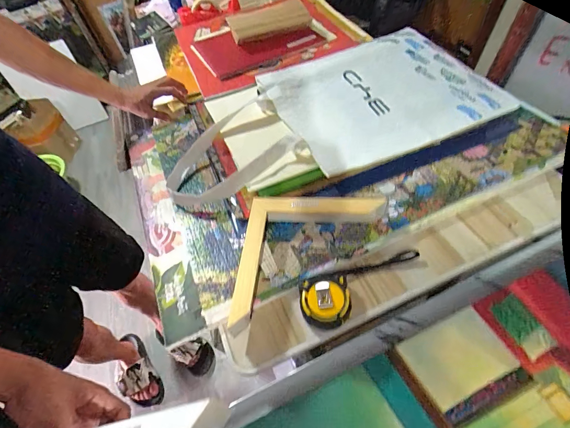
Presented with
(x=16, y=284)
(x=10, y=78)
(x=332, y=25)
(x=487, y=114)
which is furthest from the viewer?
(x=10, y=78)

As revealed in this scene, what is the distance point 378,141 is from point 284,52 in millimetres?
437

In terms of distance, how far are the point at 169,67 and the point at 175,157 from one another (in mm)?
369

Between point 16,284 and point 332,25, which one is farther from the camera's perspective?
point 332,25

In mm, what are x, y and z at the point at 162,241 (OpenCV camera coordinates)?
(-204, 46, 532)

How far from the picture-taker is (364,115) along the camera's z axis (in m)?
0.63

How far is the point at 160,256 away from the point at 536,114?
73.5cm

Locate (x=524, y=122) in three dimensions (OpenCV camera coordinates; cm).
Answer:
(44.4, -16.9, 59.3)

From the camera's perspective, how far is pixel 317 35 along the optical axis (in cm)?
87.8

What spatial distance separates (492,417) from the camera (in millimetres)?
376

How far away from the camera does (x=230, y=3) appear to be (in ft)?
3.82

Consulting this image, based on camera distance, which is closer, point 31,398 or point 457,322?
point 31,398

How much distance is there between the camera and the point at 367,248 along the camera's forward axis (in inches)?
18.62

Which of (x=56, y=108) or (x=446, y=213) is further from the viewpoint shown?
(x=56, y=108)

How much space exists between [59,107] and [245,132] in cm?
184.5

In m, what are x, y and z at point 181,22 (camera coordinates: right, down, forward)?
(-0.353, -0.652, 1.088)

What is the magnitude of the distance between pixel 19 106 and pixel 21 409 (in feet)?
6.96

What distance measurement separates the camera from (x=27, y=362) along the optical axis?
1.225 ft

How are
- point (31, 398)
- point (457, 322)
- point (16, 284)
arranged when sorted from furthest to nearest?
point (16, 284), point (457, 322), point (31, 398)

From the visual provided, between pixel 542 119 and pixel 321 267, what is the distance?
51.9 cm

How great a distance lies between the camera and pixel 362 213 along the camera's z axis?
18.86 inches

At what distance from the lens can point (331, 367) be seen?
1.589 feet

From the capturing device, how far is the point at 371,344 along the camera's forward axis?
19.15 inches
